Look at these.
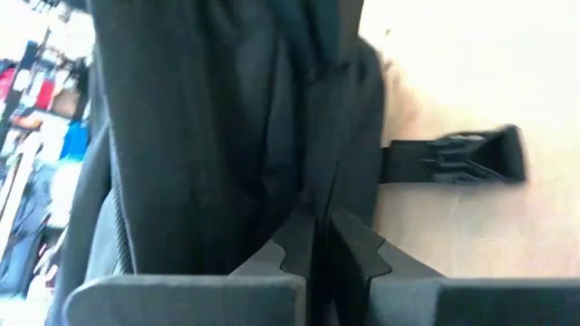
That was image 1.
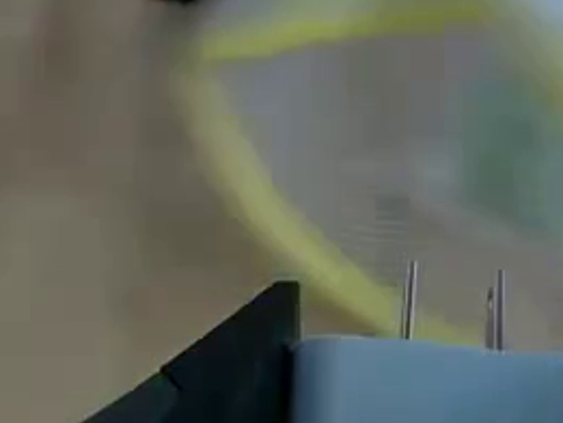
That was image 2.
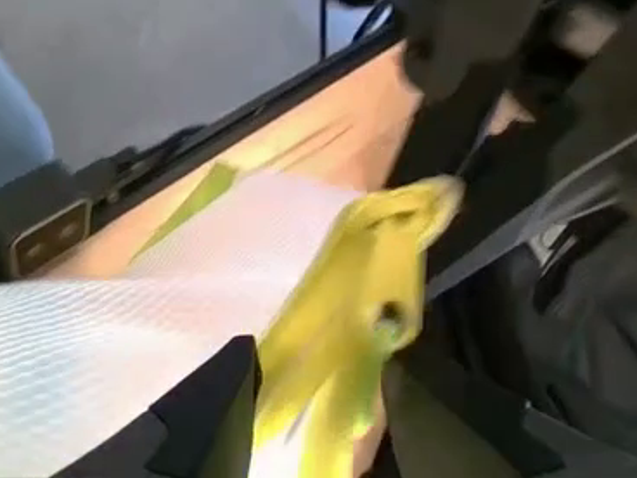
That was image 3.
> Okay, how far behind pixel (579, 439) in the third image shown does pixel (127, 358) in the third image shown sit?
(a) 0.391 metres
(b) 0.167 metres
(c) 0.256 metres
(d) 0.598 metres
b
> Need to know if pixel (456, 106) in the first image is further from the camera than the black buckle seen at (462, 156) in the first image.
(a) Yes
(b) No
a
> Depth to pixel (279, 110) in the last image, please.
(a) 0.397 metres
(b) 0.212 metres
a
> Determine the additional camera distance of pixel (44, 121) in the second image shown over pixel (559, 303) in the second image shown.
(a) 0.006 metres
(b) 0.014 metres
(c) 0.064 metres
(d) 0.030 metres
c
